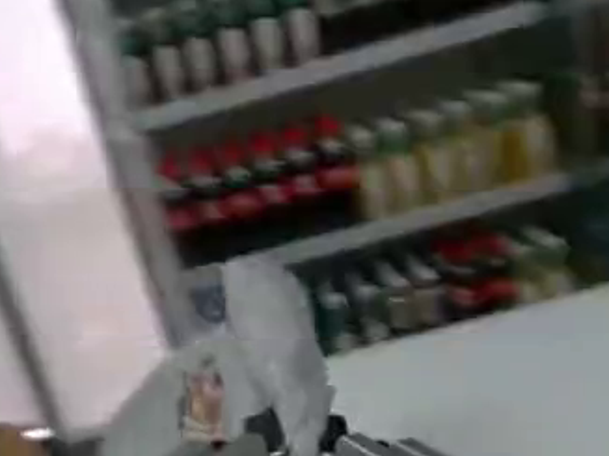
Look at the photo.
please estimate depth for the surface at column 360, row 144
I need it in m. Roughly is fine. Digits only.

1.37

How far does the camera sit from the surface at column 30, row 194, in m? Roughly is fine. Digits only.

1.92

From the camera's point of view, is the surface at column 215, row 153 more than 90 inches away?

No

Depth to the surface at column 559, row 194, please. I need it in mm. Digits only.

1445

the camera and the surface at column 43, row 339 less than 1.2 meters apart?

No

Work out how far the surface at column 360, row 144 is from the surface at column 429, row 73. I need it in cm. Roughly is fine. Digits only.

44

